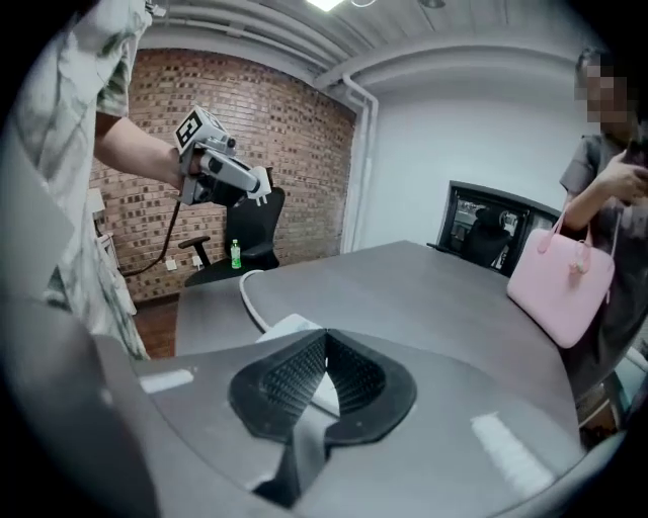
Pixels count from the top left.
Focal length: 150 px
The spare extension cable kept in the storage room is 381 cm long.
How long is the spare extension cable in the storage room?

381 cm

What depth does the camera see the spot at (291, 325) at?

0.19 m

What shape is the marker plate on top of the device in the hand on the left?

It is square, with a black and white pattern.

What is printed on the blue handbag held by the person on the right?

The handbag on the right is pink, not blue, and no clear print can be seen on it.

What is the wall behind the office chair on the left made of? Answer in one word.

Brick

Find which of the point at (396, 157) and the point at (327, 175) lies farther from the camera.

The point at (327, 175)

